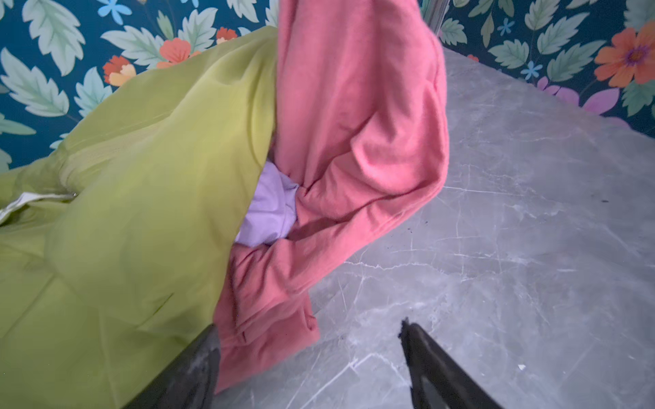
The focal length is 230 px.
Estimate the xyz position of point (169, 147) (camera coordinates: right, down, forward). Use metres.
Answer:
(-0.086, -0.034, 0.136)

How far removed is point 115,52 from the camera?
0.299 meters

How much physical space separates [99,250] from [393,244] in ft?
0.831

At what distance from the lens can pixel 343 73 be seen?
0.397ft

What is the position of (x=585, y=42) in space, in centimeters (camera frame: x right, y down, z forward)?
(48.7, -27.7, 41.1)

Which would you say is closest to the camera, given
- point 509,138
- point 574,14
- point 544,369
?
point 544,369

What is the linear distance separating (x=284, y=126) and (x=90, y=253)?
128 millimetres

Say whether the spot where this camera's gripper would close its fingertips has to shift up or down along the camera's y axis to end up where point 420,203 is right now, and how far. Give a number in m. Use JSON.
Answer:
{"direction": "up", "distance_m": 0.053}

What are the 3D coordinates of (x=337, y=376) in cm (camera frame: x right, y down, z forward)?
(2.0, 13.8, 19.9)

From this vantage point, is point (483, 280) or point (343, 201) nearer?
point (343, 201)

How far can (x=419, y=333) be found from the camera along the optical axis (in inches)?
3.23

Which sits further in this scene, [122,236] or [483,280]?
[483,280]

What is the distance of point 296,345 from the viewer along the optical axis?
0.631ft

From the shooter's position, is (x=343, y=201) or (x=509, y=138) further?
(x=509, y=138)

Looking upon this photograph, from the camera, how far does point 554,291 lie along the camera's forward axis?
0.772ft

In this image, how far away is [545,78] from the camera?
0.473 m

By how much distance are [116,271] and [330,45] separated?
0.155m

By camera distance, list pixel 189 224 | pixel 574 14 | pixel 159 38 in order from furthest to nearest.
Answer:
pixel 574 14 > pixel 159 38 > pixel 189 224

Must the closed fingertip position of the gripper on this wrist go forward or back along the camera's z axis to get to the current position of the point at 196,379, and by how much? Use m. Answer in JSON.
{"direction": "back", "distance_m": 0.020}

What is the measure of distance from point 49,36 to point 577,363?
624mm

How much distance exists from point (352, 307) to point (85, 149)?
11.65 inches

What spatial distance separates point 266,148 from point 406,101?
3.85 inches

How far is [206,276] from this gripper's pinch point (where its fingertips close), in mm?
72

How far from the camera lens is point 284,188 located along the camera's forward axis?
19.4 centimetres

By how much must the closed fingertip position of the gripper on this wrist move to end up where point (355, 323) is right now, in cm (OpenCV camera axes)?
(4.0, 5.5, 12.8)

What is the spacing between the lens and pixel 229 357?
192 mm

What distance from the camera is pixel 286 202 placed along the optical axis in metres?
0.190
